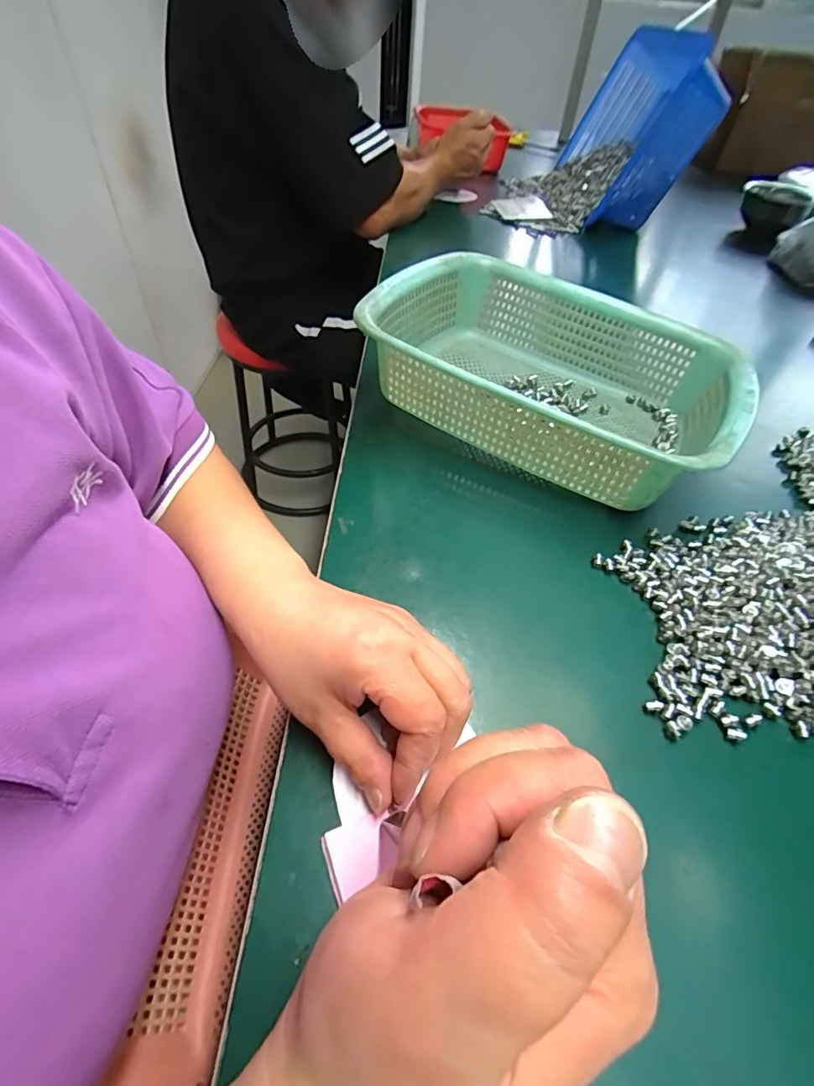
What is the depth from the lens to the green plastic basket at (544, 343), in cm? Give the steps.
Edges: (359, 302), (737, 451)
Actual size across the view ≈ 35.0 cm
Size in the image = sqrt((737 - 359)^2 + (451 - 302)^2) = 406 px
Focal length ≈ 490 px
Distance from the camera = focal length * actual size / size in the image = 490 * 35.0 / 406 = 42.2 cm
